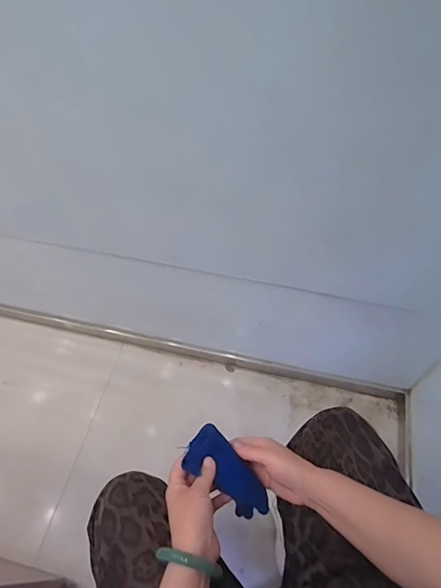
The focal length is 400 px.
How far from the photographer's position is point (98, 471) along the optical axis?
37.41 inches

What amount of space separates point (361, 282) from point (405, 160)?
0.32 m

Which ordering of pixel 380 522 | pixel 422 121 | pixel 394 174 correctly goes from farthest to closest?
1. pixel 394 174
2. pixel 422 121
3. pixel 380 522

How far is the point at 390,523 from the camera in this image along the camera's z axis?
0.41 metres

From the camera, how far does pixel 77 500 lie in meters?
0.91

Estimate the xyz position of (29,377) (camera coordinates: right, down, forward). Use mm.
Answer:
(-505, 223, 1060)

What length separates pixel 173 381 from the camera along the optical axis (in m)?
1.06

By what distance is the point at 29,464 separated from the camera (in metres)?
0.97

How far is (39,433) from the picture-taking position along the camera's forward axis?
1.01 m

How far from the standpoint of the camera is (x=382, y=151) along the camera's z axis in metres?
0.80

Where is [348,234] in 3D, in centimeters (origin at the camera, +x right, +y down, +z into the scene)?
(31.0, -14.1, 97.3)

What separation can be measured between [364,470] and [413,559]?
107 millimetres

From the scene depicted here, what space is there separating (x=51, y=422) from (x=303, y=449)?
0.75 metres

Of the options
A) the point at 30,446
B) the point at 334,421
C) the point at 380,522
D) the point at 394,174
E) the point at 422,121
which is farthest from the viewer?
the point at 30,446

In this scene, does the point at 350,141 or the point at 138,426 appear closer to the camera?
the point at 350,141

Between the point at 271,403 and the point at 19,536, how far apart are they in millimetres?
646

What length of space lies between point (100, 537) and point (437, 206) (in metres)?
0.77

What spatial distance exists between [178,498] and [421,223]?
0.69m

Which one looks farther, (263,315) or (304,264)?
(304,264)

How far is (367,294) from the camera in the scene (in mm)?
984

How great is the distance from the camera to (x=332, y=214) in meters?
0.98

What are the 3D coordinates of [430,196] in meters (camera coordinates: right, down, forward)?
(0.395, -0.182, 0.758)

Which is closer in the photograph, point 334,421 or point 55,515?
point 334,421
